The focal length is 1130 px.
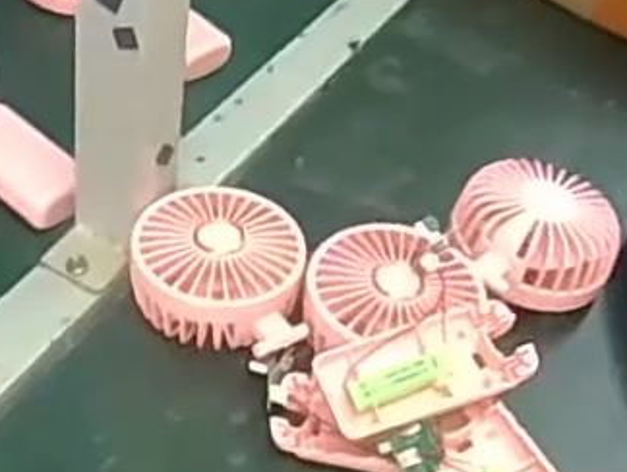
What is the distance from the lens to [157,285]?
0.551 metres

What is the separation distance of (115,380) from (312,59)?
31.3cm

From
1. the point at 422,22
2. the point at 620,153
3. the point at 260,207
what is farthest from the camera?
the point at 422,22

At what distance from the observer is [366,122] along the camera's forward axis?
0.740m

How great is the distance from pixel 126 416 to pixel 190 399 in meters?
0.032

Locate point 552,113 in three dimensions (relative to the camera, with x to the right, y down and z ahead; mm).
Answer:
(160, -83, 771)

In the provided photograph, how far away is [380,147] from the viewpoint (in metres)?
0.722

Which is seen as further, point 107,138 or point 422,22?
point 422,22

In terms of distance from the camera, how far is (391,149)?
2.375ft

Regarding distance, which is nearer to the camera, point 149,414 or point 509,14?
point 149,414

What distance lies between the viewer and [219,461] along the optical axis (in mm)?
529

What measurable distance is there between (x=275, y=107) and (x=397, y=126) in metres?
0.081

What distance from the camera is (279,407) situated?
54.1cm

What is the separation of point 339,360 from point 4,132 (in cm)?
26.2

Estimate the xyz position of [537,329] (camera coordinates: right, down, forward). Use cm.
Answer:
(12.2, 5.1, 63.8)

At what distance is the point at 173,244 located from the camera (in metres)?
0.568

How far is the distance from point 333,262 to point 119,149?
12.3 centimetres

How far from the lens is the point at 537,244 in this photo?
60.7cm

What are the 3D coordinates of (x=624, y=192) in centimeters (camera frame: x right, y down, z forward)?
(18.7, -2.7, 70.2)

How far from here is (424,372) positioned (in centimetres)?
51.8

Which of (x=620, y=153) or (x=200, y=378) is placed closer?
(x=200, y=378)

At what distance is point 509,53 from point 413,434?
387 mm

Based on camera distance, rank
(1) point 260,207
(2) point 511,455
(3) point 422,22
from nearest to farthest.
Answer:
1. (2) point 511,455
2. (1) point 260,207
3. (3) point 422,22
